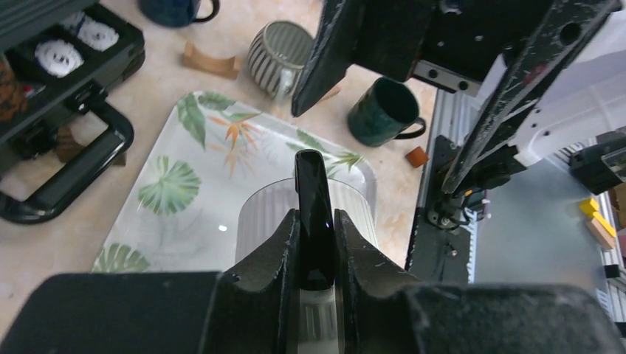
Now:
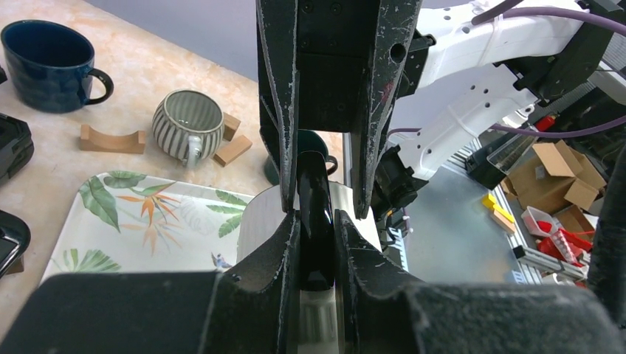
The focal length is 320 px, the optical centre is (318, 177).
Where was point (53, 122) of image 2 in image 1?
[163, 34]
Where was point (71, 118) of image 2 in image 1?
[179, 34]
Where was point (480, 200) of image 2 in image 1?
[578, 203]
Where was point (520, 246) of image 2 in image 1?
[614, 265]
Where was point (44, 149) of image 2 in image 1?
[153, 59]
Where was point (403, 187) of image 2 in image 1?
[497, 167]
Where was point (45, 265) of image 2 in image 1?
[142, 165]
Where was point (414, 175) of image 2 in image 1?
[516, 156]
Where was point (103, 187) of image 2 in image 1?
[197, 105]
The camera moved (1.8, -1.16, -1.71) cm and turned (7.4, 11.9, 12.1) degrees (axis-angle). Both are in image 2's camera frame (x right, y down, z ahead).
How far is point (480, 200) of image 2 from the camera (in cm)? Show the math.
Same point in image 1: (578, 203)
Lens distortion: small
Without the rotation = (578, 203) rotated by (-7.4, -11.9, -12.1) degrees = (488, 197)
Parallax in x = 488 - 480 = 8 px, too small to triangulate
Depth by eye ≈ 90.1 cm
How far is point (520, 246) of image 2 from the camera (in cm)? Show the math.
Same point in image 1: (614, 265)
Lens distortion: small
Without the rotation = (614, 265) rotated by (-7.4, -11.9, -12.1) degrees = (529, 243)
Parallax in x = 529 - 520 = 9 px, too small to triangulate
Depth by eye ≈ 82.0 cm
